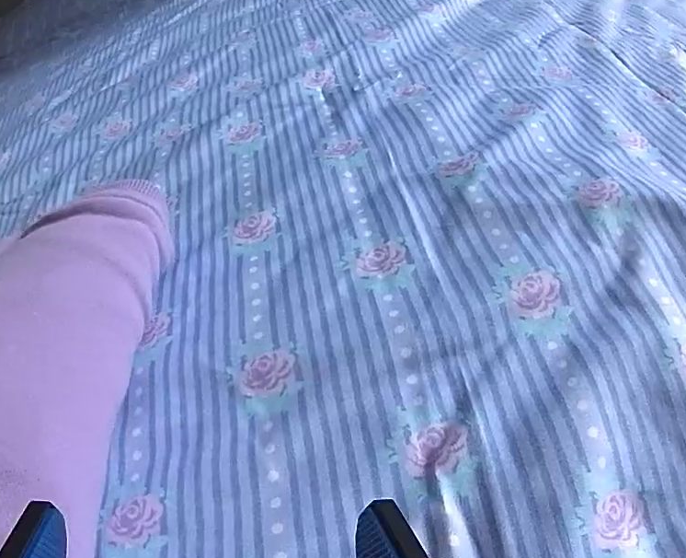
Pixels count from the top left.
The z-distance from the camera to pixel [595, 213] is 0.231 m.
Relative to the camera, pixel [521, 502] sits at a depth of 0.152 m.
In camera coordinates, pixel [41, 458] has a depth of 0.151 m.
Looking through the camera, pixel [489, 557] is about 0.143 m away.
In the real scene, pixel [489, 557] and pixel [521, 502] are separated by 0.019 m, point to point.
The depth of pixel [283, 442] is 0.182 m.
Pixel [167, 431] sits 0.193 m from the camera.
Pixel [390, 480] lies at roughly 0.166 m from the camera.
